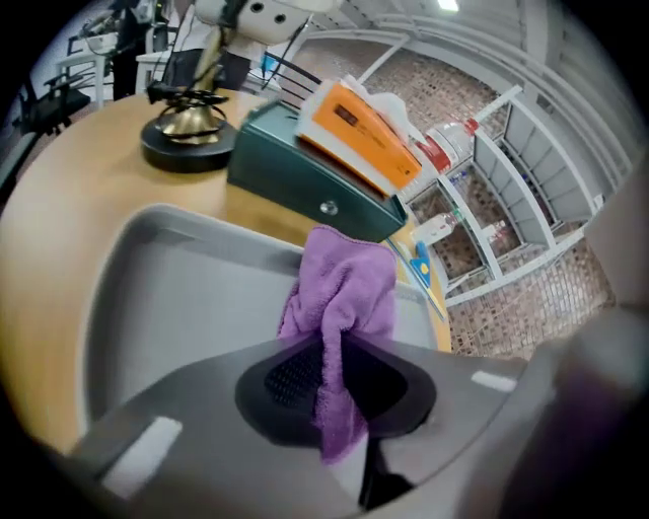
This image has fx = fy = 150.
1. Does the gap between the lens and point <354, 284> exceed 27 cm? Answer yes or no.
no
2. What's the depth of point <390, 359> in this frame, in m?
0.064 m
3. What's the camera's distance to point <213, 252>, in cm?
9.7 cm
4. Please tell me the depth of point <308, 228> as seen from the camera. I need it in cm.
19.3 cm
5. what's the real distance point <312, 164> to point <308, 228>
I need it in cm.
7.8 cm
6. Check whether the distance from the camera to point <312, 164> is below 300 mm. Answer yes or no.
yes
